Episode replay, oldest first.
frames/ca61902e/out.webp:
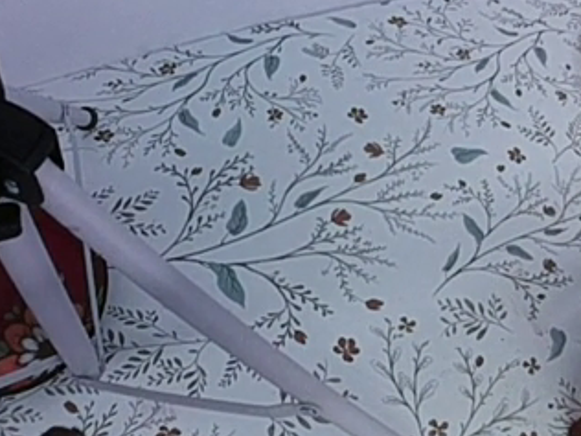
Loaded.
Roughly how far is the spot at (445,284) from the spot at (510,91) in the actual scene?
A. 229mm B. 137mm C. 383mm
A. 229mm
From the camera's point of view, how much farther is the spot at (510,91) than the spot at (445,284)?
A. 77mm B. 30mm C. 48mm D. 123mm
D. 123mm
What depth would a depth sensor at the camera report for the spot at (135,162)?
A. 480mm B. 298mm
A. 480mm
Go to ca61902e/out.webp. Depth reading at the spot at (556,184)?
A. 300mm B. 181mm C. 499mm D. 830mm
C. 499mm
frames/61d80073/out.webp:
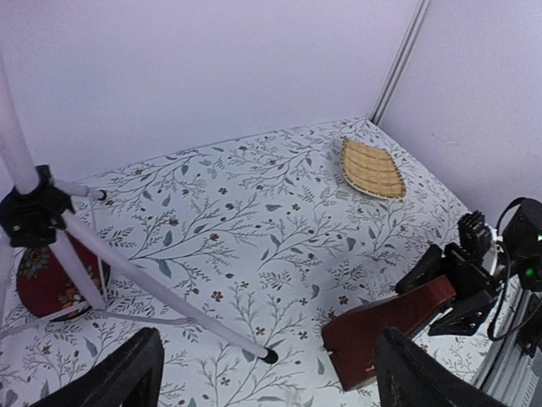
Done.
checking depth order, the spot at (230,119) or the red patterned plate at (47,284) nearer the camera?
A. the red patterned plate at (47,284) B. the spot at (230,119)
A. the red patterned plate at (47,284)
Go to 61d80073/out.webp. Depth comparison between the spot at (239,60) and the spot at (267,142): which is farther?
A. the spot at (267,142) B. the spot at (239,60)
A. the spot at (267,142)
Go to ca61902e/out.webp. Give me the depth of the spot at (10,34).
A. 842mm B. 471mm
B. 471mm
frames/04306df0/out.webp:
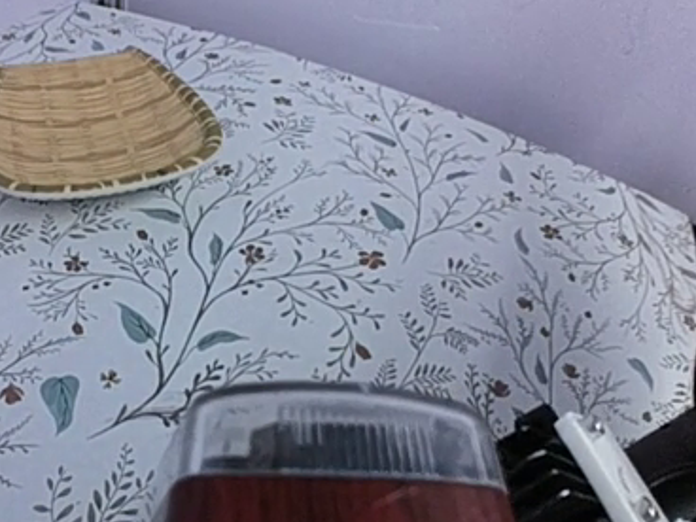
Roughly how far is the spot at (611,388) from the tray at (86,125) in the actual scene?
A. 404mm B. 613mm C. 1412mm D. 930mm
A. 404mm
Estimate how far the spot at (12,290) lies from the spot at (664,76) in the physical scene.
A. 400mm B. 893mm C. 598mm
C. 598mm
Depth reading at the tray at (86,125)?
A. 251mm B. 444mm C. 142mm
B. 444mm
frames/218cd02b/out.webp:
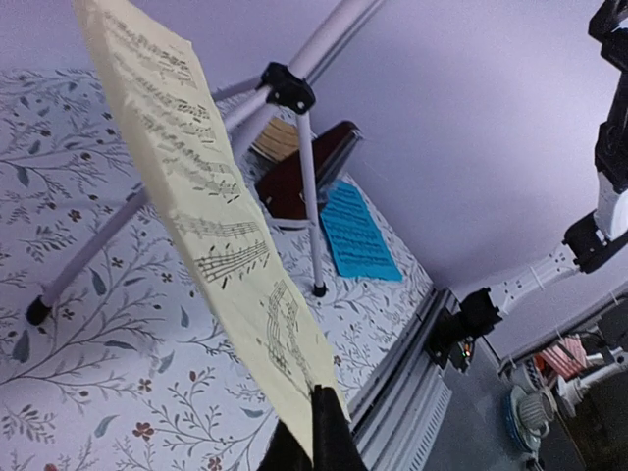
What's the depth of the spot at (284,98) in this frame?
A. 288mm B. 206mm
A. 288mm
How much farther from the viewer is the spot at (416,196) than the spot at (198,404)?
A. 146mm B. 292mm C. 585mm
C. 585mm
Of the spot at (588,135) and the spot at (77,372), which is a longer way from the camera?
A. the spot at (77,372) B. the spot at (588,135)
B. the spot at (588,135)
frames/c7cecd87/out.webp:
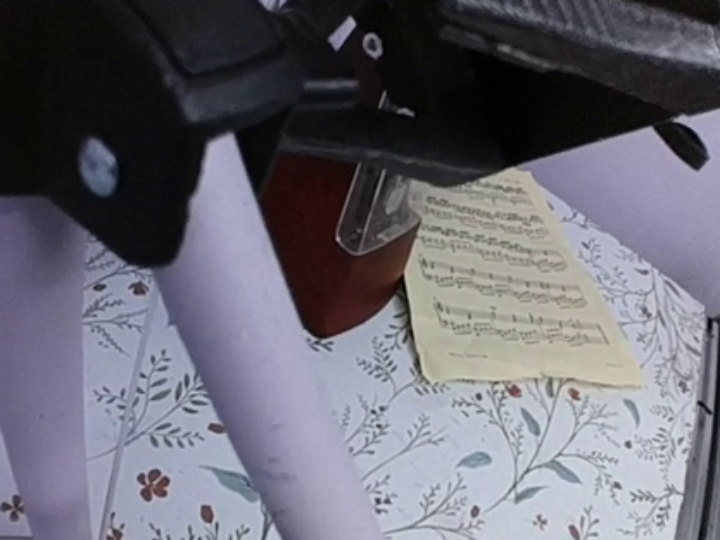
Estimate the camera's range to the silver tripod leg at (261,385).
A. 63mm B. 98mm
A. 63mm
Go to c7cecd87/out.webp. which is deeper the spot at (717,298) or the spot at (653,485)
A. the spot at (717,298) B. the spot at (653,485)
A. the spot at (717,298)
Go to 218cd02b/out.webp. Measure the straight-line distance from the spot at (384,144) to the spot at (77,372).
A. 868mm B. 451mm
A. 868mm
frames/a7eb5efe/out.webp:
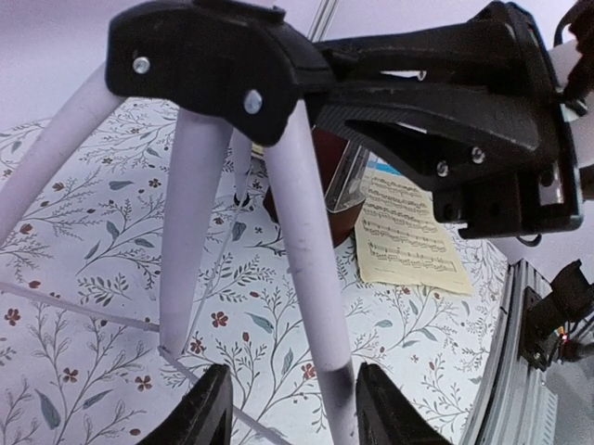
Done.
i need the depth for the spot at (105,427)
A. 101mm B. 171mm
B. 171mm
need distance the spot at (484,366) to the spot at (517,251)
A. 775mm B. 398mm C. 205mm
B. 398mm
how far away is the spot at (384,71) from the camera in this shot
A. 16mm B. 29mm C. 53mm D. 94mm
D. 94mm
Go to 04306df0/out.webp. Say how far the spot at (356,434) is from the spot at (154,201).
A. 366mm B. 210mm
A. 366mm
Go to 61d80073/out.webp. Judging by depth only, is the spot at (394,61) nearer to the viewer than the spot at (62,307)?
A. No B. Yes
A. No
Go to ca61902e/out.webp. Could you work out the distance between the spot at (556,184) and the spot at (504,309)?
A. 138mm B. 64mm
A. 138mm
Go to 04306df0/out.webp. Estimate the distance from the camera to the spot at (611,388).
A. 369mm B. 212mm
A. 369mm
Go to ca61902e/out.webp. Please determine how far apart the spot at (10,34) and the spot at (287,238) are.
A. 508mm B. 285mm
B. 285mm
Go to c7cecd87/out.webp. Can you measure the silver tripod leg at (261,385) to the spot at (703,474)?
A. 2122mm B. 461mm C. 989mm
B. 461mm
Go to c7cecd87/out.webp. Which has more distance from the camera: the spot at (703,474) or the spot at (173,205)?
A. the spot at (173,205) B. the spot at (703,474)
B. the spot at (703,474)
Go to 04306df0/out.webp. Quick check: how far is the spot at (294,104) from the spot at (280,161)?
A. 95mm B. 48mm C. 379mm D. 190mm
A. 95mm
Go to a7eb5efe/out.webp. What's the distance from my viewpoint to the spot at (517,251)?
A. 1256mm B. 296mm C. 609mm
C. 609mm
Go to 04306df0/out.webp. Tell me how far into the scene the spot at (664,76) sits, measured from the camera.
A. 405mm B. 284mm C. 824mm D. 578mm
D. 578mm
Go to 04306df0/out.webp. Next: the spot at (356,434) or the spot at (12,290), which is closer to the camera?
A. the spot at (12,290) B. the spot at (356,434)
B. the spot at (356,434)
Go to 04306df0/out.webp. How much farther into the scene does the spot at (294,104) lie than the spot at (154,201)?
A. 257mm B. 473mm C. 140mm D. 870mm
C. 140mm
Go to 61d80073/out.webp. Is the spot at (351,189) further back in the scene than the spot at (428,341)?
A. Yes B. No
A. Yes
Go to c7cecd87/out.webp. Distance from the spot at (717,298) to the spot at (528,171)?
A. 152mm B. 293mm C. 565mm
B. 293mm
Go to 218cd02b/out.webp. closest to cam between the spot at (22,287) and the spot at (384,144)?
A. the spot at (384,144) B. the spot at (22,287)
B. the spot at (22,287)
